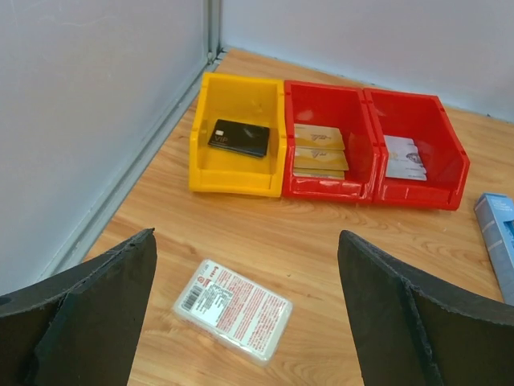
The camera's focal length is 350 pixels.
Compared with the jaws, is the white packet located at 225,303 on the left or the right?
left

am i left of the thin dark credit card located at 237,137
No.

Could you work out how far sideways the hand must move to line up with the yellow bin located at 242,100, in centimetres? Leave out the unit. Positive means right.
-1.1

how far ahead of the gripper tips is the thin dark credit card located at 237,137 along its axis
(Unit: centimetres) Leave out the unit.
32.3

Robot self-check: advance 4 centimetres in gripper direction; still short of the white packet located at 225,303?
Yes.

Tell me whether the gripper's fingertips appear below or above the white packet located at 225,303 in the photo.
Above.

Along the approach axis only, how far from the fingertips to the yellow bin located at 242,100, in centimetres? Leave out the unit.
36.4

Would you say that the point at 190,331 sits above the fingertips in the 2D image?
No.

